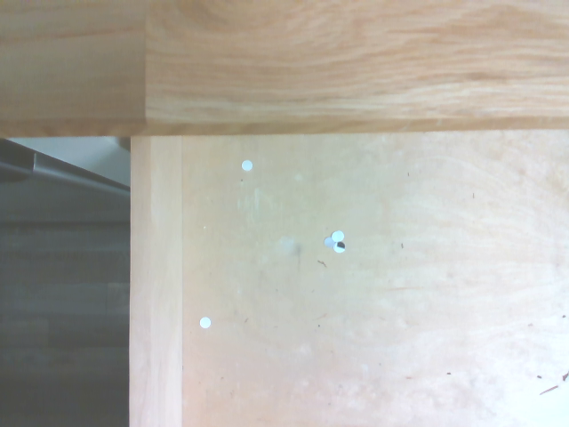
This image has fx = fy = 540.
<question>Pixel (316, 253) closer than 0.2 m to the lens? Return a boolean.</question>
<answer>False</answer>
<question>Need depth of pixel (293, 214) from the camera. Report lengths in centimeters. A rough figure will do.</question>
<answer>39 cm</answer>
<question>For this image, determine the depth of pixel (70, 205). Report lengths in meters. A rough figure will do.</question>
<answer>1.23 m</answer>
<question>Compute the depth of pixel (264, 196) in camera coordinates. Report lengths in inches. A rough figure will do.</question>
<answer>15 in</answer>
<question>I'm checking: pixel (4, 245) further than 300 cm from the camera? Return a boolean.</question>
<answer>False</answer>
